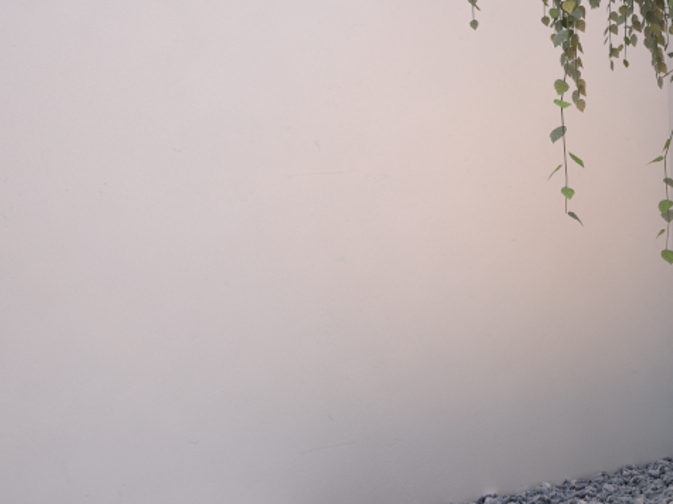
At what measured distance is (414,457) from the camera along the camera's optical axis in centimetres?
413

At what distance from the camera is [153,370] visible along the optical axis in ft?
12.7

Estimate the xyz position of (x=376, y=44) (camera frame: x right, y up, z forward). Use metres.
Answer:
(0.11, 0.67, 4.04)

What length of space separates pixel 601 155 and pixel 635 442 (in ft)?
3.60

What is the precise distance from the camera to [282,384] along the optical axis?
13.1 feet

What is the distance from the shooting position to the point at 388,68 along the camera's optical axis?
13.3ft

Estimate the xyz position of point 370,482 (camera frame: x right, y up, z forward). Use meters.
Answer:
(0.12, -0.76, 4.09)

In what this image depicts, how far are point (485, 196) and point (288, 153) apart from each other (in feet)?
2.21

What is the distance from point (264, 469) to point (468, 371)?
0.72 m

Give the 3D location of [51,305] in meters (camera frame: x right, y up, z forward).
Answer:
(-0.75, -0.15, 3.79)

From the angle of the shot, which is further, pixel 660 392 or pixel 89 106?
pixel 660 392

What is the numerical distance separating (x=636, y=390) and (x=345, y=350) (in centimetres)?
113

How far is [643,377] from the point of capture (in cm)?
440

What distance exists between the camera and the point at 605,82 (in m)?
4.30

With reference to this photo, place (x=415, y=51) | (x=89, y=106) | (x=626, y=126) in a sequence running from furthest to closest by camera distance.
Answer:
(x=626, y=126), (x=415, y=51), (x=89, y=106)

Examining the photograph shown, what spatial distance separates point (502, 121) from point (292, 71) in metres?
0.72

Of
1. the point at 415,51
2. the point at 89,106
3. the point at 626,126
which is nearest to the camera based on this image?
the point at 89,106

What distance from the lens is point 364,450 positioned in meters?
4.08

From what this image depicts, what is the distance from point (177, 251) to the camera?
3.88m

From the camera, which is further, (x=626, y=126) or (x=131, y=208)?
(x=626, y=126)

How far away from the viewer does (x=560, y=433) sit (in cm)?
430

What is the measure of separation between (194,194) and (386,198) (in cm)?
58

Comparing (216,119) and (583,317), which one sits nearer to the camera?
(216,119)
